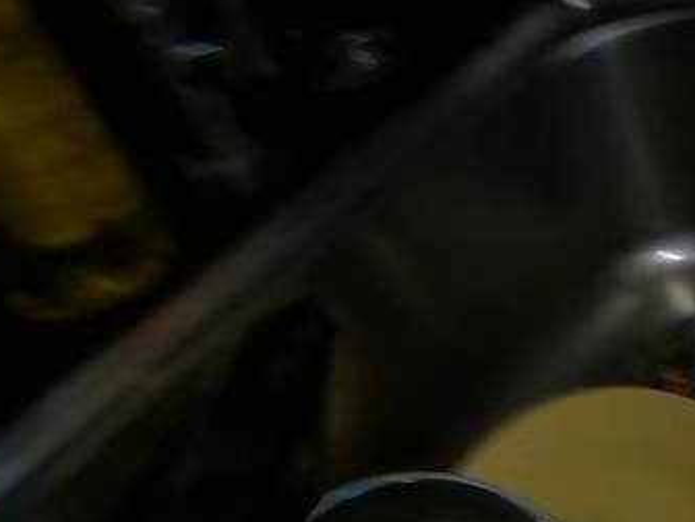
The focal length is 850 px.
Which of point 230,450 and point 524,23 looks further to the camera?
point 524,23

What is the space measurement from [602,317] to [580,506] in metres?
0.177

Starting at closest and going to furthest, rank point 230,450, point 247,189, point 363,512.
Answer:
1. point 230,450
2. point 363,512
3. point 247,189

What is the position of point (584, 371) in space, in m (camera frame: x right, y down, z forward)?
(0.146, 0.069, 0.512)

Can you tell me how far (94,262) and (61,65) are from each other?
8.9cm

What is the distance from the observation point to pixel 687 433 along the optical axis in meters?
0.376

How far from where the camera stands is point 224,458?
0.077 metres

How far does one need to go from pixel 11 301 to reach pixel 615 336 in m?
0.341

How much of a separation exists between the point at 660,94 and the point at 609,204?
7.8 cm

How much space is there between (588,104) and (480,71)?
69 mm

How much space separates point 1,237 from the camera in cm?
40.3

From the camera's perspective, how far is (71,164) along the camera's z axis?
0.395 meters

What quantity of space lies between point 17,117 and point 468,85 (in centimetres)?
24.1

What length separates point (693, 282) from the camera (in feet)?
1.739

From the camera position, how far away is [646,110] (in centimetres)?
49.8

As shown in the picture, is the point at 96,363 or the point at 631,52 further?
the point at 631,52

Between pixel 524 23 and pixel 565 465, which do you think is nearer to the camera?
pixel 565 465

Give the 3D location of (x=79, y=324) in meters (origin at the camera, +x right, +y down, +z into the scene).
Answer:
(-0.120, 0.028, 0.407)

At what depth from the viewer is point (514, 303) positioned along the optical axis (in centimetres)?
50.2

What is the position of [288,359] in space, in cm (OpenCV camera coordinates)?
(-0.6, 1.0, 9.0)

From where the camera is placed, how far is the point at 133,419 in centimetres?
38.2

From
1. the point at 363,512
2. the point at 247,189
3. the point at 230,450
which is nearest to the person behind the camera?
the point at 230,450

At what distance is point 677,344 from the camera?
47.2 cm
